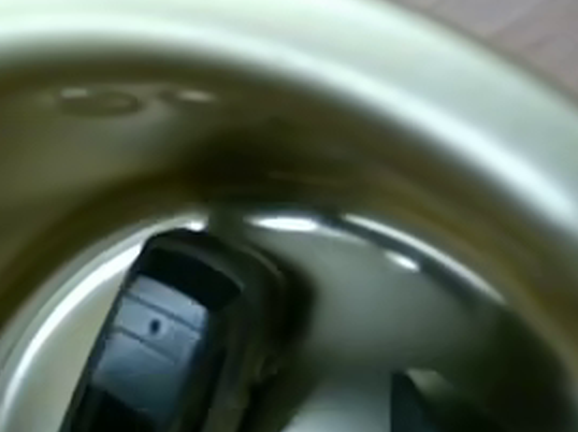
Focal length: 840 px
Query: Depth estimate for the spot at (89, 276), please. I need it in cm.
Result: The z-distance from the camera to the spot at (89, 276) is 15.7 centimetres.
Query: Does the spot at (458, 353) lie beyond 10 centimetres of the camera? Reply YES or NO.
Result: YES
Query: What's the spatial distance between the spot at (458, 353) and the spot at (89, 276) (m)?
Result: The direct distance between the spot at (458, 353) and the spot at (89, 276) works out to 0.071 metres.
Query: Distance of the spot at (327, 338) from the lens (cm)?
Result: From the viewpoint of this photo, the spot at (327, 338) is 13.8 centimetres away.
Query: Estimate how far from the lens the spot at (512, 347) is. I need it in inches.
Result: The camera sees the spot at (512, 347) at a depth of 4.9 inches.
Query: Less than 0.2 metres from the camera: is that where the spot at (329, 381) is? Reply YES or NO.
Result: YES
